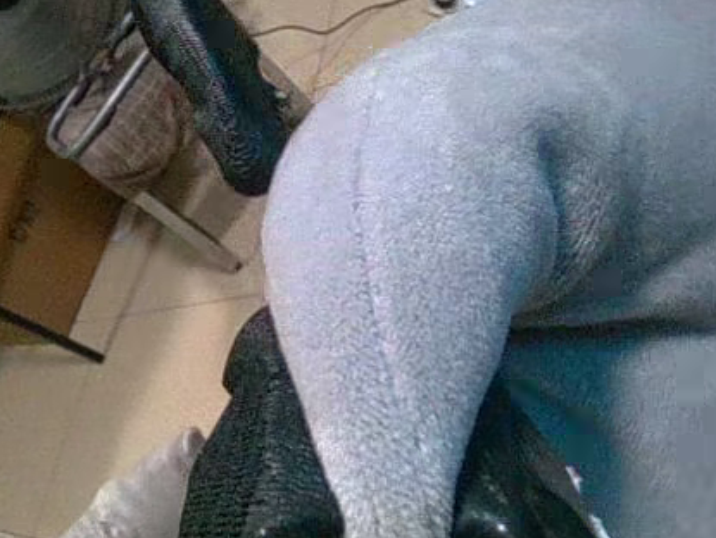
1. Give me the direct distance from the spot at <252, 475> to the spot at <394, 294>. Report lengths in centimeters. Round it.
Approx. 2 cm.
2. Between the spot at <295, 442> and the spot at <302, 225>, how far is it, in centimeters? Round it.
Approx. 2 cm.
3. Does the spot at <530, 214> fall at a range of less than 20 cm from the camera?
Yes.
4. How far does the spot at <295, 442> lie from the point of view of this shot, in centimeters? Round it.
Approx. 6 cm.
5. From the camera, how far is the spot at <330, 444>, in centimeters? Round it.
Approx. 6 cm.
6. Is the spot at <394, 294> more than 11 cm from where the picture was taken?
No.
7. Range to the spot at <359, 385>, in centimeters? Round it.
Approx. 6 cm.
